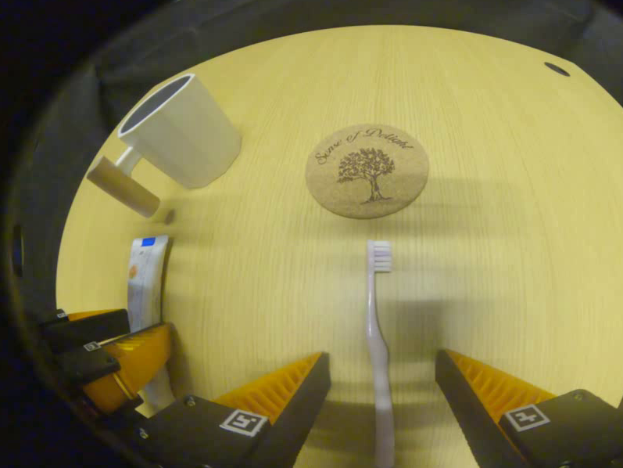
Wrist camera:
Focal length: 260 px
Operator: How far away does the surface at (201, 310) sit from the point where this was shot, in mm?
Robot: 190 millimeters.
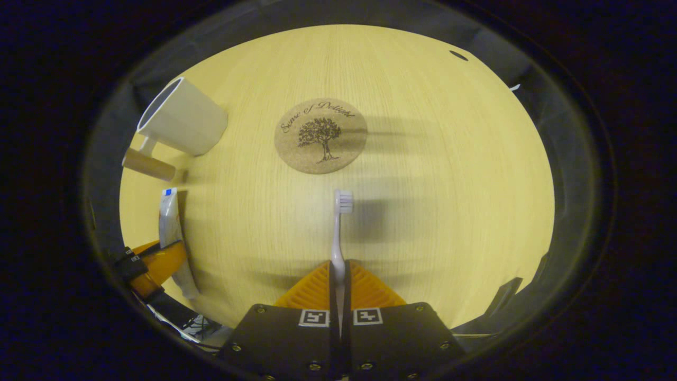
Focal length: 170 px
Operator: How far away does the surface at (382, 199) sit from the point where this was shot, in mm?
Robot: 151 millimeters.
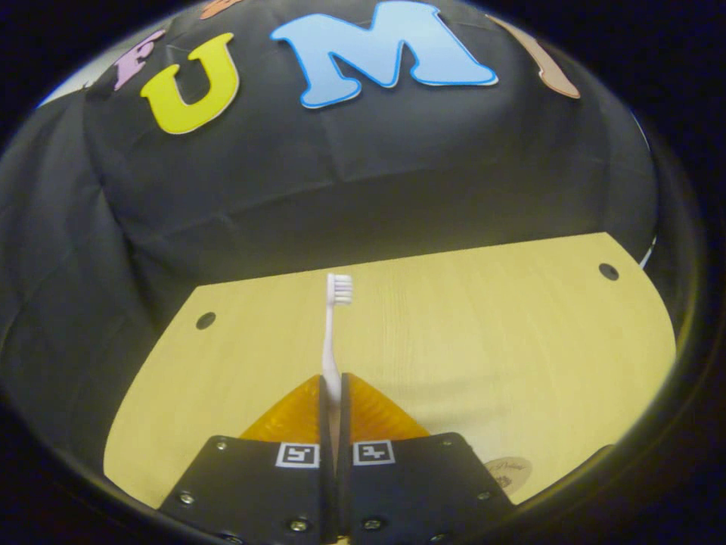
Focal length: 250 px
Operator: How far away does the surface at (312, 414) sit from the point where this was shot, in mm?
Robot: 94 millimeters.
